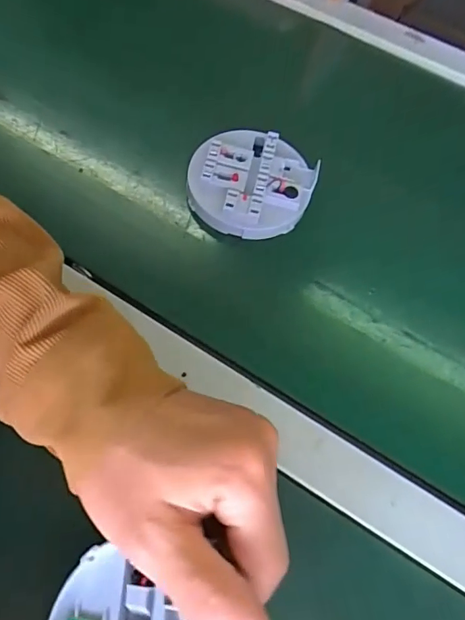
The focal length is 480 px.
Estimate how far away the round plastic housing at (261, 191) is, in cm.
40.2
